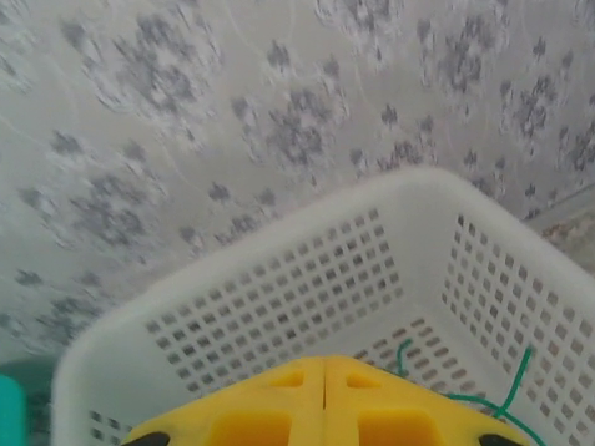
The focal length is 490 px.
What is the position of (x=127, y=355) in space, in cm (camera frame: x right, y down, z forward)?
(-10.1, 7.9, 29.8)

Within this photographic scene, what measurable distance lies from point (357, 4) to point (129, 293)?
219 millimetres

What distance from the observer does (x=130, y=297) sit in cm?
31.4

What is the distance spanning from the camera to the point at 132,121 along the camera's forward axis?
24.8cm

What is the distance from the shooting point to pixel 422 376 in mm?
322

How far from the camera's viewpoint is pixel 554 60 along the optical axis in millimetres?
325

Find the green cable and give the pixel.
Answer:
(519,378)

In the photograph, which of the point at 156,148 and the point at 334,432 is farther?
the point at 156,148

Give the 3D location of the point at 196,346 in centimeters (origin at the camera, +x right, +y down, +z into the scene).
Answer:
(-6.5, 7.9, 32.1)

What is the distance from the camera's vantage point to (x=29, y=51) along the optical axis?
21.3 cm

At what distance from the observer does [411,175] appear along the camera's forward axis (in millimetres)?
316

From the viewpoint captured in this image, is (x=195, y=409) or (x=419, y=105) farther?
(x=419, y=105)

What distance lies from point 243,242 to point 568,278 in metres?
0.183

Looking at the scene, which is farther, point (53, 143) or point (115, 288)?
point (115, 288)

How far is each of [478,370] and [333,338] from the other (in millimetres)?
99

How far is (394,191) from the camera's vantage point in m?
0.316

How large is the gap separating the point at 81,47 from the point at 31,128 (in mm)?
46

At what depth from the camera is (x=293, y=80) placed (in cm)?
26.6
